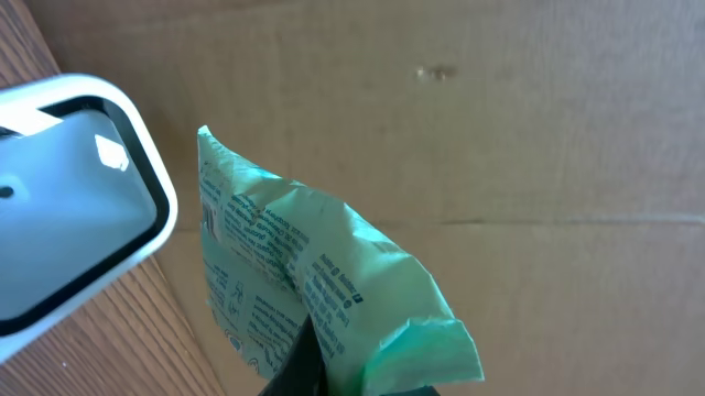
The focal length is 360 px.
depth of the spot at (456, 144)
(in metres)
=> ~0.207 m
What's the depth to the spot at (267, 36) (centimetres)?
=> ~19.7 cm
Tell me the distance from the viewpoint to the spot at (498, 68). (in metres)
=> ~0.185 m
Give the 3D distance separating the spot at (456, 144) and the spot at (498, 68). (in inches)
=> ~1.8 in
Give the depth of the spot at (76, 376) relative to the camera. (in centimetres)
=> ~21.6 cm
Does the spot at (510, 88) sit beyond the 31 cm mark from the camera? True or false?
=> False
